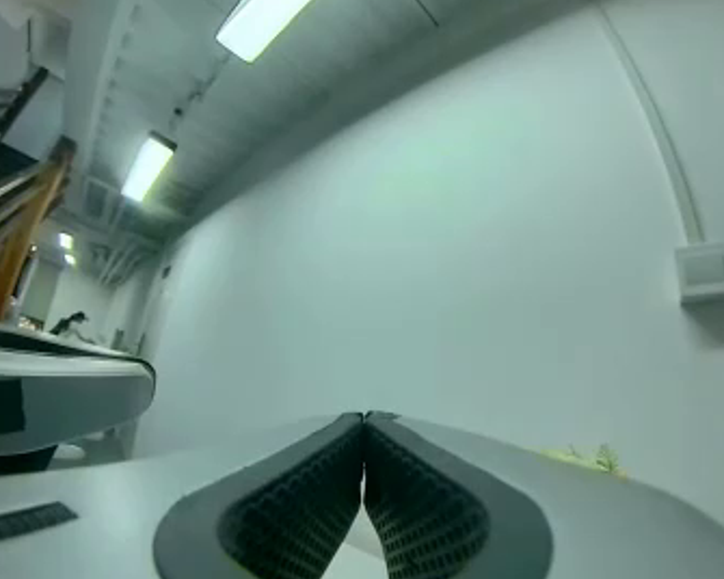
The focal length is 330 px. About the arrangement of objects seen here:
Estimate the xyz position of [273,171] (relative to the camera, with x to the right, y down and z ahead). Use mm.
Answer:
(-537, -694, 1824)

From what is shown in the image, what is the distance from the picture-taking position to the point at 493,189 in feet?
2.479

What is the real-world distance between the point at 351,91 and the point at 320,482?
69.96 inches

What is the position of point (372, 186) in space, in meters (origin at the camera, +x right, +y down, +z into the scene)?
(0.038, -0.361, 1.106)

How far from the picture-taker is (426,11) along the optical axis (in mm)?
1097

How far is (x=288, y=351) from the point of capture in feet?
3.765

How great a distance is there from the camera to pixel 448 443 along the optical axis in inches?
3.51

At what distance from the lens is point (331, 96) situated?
1.645 meters

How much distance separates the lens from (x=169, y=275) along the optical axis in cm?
267.8

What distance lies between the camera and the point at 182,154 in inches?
90.81

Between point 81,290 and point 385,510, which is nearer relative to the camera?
point 385,510

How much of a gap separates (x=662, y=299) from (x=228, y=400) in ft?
4.854

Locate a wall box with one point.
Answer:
(707,271)

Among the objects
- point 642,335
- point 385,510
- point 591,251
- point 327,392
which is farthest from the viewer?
point 327,392

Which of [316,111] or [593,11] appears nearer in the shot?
[593,11]

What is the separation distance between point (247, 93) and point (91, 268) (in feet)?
13.402

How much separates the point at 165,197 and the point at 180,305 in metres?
1.490

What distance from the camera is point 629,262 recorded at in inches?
19.50
